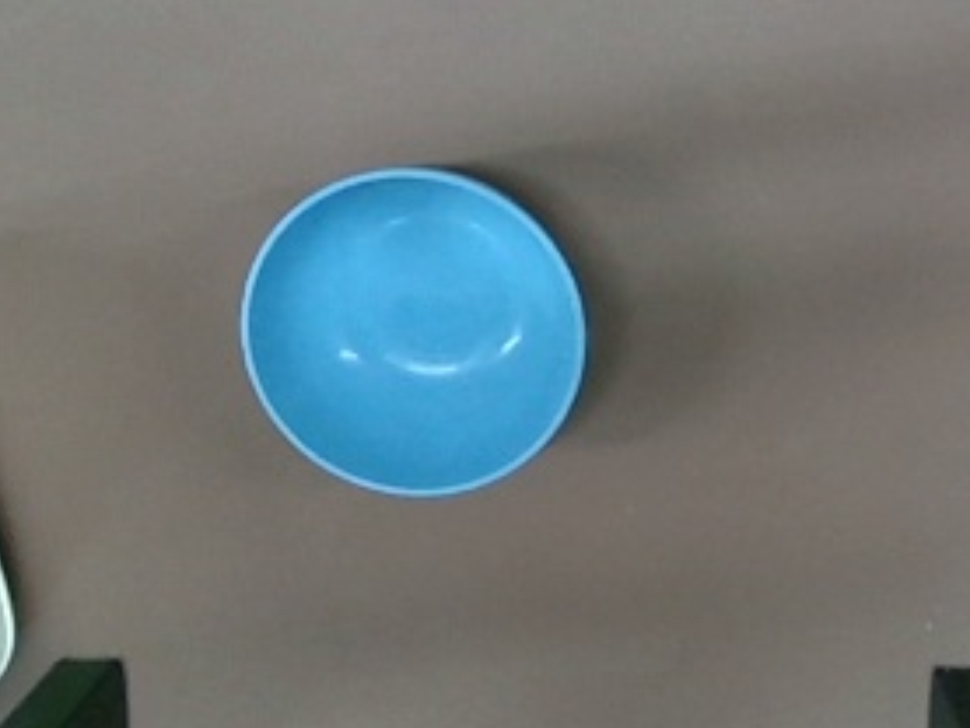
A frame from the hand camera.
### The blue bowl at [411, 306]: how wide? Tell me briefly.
The blue bowl at [411, 306]: about 5.3 in.

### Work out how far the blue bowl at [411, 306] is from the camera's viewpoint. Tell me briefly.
Somewhere near 22.6 in.

